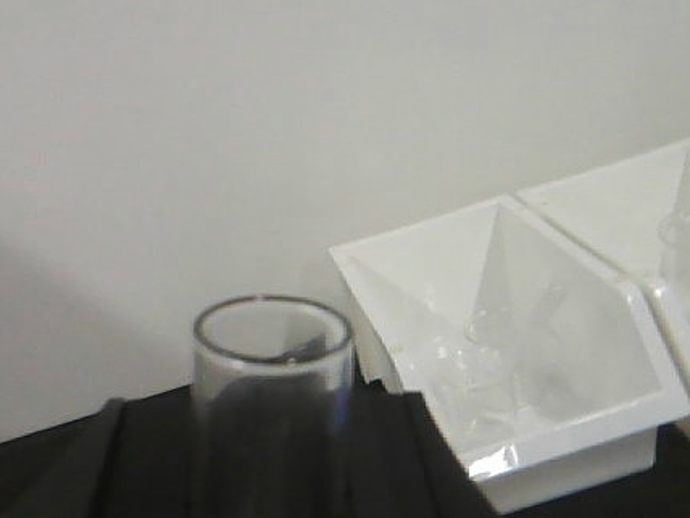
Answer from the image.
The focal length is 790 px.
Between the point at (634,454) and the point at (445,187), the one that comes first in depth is the point at (634,454).
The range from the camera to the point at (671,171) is 68.4 cm.
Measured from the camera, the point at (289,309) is 10.7 cm away.
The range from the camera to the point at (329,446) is 9.3 cm.
